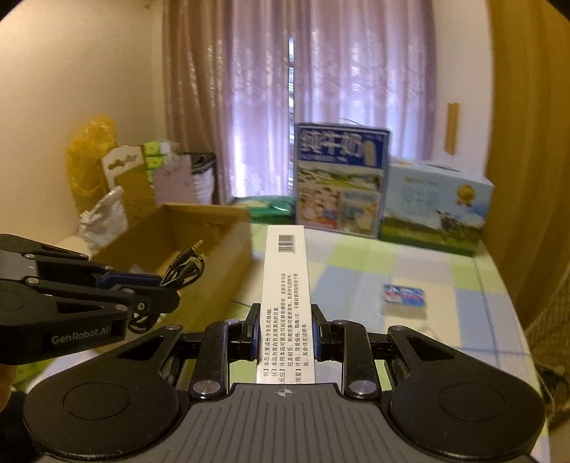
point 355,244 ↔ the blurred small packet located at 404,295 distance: 234 millimeters.
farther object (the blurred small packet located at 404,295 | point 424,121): Point 424,121.
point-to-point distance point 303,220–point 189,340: 647 millimeters.
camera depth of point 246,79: 1438 millimeters.
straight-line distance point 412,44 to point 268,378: 1634 millimeters.
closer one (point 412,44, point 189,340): Point 189,340.
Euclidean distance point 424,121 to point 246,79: 1102 millimeters.
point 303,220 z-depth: 718 millimeters.
